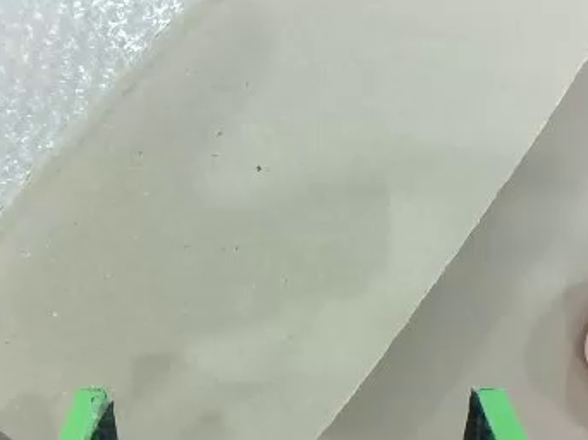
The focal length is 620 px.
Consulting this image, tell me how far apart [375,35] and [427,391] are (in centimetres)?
14.9

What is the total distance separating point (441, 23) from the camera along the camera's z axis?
7.77 inches

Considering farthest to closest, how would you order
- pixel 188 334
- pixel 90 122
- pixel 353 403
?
1. pixel 353 403
2. pixel 188 334
3. pixel 90 122

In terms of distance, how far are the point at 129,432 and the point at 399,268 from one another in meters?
0.104

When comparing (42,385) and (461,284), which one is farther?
(461,284)

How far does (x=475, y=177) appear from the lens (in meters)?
0.221

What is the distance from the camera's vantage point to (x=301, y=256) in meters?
0.187

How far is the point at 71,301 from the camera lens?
0.151 meters

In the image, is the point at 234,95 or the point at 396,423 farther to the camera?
the point at 396,423

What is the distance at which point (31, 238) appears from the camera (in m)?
0.143

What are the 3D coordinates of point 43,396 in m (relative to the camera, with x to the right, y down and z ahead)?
(-0.067, 0.046, 0.152)

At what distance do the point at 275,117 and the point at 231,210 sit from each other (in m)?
0.029

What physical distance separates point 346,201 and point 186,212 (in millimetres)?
53

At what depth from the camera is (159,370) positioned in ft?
0.554

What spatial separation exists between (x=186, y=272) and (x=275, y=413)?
0.197 ft

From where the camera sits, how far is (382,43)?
0.612 feet

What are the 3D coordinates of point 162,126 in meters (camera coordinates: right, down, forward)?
(-0.034, -0.024, 0.155)

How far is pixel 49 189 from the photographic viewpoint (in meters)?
0.143

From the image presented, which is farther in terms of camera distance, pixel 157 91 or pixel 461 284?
pixel 461 284

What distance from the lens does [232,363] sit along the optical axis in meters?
0.182

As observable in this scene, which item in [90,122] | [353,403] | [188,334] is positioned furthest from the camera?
[353,403]

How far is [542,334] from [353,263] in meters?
0.122

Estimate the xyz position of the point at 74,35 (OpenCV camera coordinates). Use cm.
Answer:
(-8.9, -7.5, 23.5)
